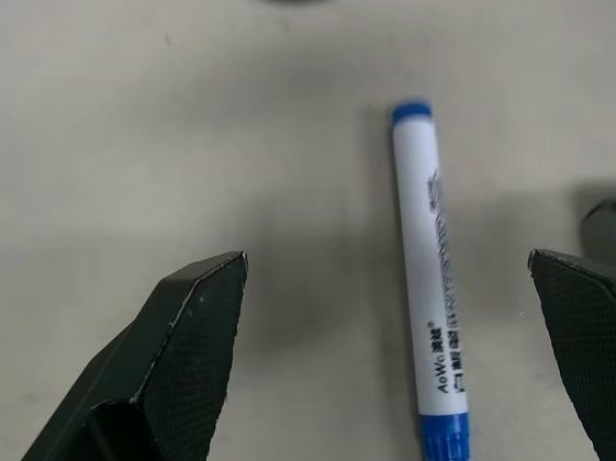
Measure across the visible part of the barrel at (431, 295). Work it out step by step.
Physical size ≈ 1.4 cm
Edge pixels: (405, 298), (454, 293)
Size in pixels = √((454 − 405)² + (298 − 293)²) = 49 px
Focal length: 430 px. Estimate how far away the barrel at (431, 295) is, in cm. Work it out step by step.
Distance = focal length × physical size / size in pixels = 430 × 1.4 / 49 = 12.3 cm
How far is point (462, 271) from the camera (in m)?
0.130
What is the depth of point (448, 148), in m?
0.140
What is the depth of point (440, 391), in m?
0.110
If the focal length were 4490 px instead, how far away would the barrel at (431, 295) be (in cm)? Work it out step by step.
Distance = focal length × physical size / size in pixels = 4490 × 1.4 / 49 = 128.3 cm
